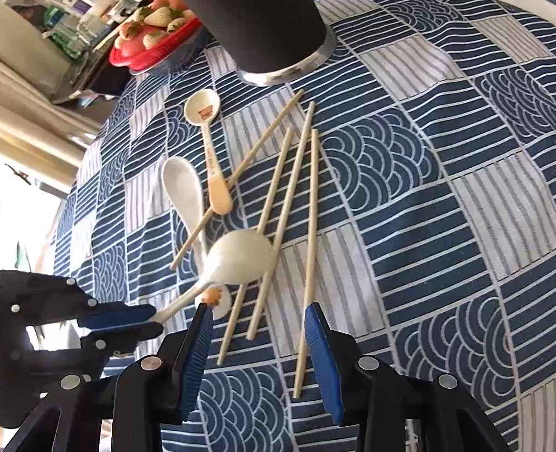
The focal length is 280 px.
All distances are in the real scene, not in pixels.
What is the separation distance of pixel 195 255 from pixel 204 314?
0.386 ft

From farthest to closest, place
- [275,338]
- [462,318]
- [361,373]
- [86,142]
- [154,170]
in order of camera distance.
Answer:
[86,142], [154,170], [275,338], [462,318], [361,373]

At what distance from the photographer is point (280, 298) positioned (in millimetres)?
180

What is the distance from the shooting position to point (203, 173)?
245 millimetres

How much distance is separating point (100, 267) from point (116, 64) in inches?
10.98

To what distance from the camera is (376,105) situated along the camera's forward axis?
19.6cm

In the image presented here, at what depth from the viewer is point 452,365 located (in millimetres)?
122

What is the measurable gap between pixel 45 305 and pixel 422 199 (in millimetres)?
269

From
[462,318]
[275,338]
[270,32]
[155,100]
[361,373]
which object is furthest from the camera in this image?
[155,100]

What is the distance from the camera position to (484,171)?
0.480 feet

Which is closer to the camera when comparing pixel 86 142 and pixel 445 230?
pixel 445 230

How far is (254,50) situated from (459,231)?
8.68 inches

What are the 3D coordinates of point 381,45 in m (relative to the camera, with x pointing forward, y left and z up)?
(0.212, -0.103, 0.172)

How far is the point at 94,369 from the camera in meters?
0.128

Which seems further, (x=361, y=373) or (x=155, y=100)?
(x=155, y=100)

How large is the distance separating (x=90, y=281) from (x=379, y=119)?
353 millimetres

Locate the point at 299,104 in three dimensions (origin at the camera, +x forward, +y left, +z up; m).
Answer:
(0.227, -0.020, 0.106)

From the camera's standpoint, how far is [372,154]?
18.6 centimetres

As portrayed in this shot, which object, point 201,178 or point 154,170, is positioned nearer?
point 201,178

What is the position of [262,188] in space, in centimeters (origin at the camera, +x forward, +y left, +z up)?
(21.4, 1.2, 2.9)

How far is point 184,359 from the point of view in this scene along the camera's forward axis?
0.078 m

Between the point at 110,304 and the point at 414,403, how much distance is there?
20.0cm

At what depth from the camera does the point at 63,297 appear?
154mm
